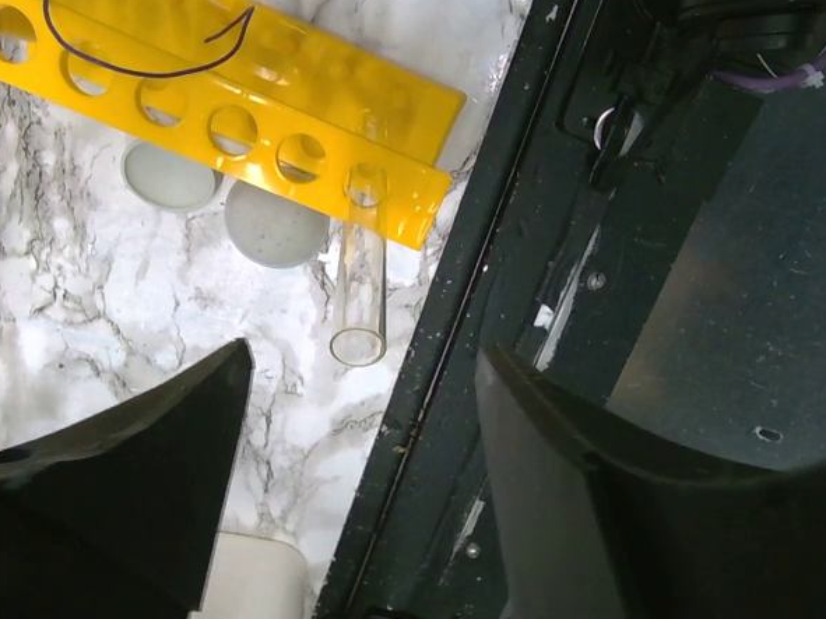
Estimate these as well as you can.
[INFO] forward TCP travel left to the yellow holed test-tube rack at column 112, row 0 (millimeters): 218
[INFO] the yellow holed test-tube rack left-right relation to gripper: left
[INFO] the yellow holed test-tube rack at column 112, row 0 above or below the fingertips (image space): above
